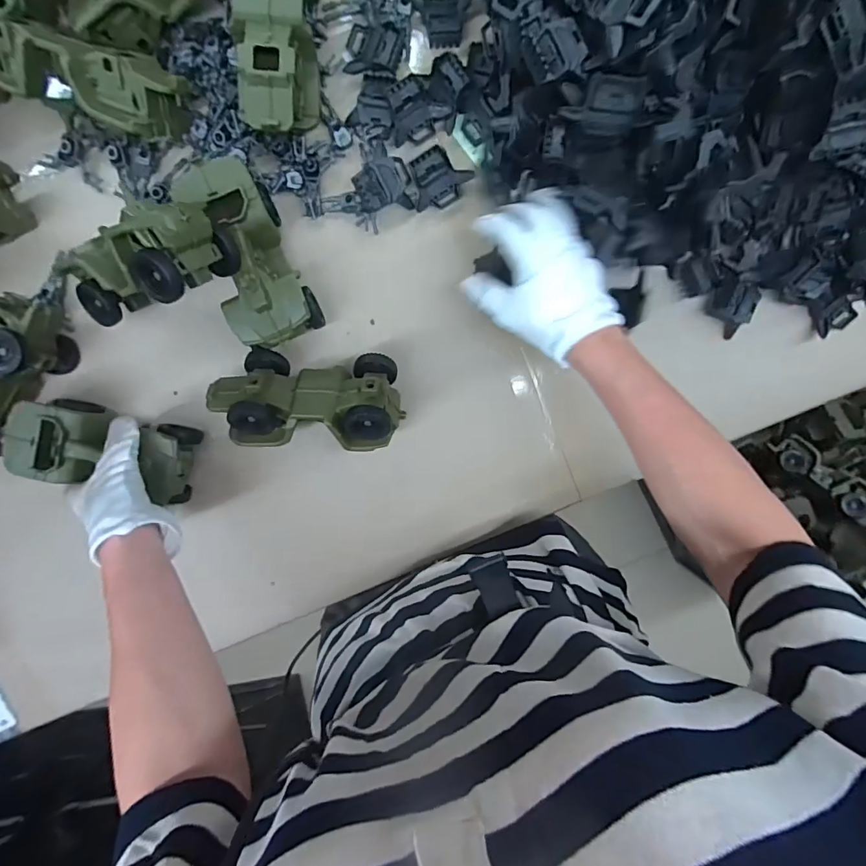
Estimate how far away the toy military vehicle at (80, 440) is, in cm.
49.6
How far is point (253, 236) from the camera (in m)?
0.440
